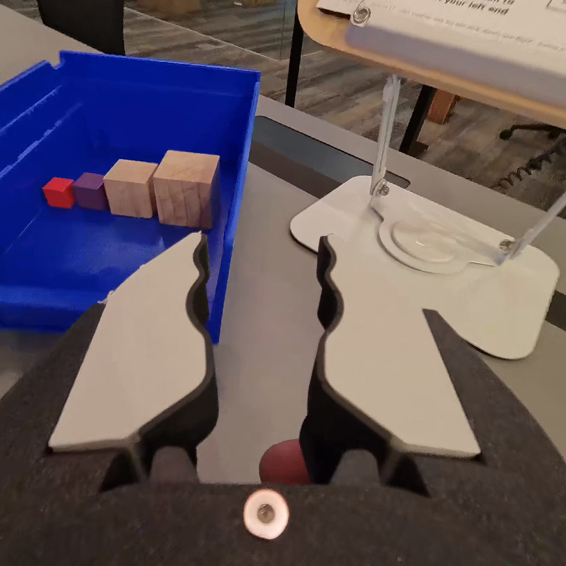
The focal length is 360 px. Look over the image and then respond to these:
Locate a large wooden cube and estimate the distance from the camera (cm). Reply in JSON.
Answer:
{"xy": [188, 187], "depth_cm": 30.5}

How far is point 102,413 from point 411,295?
11.13 inches

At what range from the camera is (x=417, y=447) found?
6.5cm

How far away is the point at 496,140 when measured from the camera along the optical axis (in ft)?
7.75

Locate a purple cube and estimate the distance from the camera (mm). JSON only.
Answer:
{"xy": [90, 191], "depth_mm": 320}

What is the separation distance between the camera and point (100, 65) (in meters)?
0.36

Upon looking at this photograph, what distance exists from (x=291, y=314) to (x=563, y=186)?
7.773 feet

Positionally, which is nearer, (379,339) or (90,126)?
(379,339)

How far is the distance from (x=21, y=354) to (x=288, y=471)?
18.9 centimetres

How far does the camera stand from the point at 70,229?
12.40 inches

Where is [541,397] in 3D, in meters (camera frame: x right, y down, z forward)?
(0.177, 0.079, 0.263)

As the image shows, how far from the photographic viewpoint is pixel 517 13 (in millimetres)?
215

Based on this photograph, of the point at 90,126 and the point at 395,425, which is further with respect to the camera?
the point at 90,126

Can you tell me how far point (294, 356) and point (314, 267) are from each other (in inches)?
3.73

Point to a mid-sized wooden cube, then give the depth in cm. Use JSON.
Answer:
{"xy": [130, 188], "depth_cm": 31.3}

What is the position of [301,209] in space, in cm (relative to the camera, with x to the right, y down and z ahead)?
(1.8, -7.9, 38.3)

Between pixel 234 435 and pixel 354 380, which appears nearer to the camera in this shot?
pixel 354 380

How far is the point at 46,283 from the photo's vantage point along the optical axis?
273 millimetres

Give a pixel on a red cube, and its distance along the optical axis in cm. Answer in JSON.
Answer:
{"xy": [59, 192], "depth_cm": 31.9}

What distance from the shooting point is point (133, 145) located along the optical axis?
42.0cm

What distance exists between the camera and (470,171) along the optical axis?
203.0 cm
